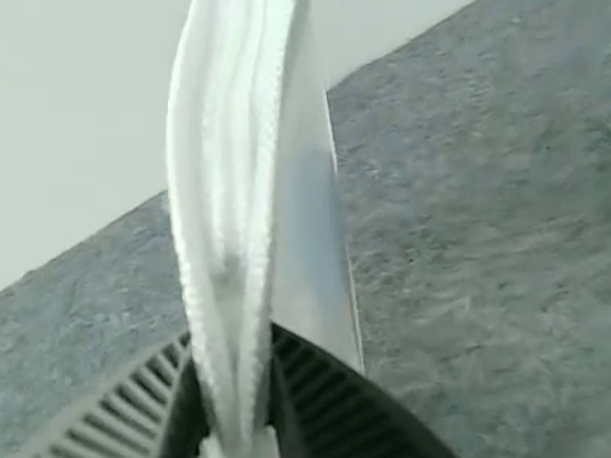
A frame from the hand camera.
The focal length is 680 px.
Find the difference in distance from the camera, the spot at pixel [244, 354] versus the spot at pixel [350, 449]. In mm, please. Roughly 23 millimetres.
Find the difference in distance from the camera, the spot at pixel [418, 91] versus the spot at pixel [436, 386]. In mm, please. Roughly 146 millimetres.
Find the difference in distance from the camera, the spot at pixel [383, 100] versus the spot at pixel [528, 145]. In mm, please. Roughly 71 millimetres.
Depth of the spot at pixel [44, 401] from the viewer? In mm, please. Roughly 340 millimetres.
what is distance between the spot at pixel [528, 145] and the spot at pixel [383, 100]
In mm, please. Roughly 105 millimetres.
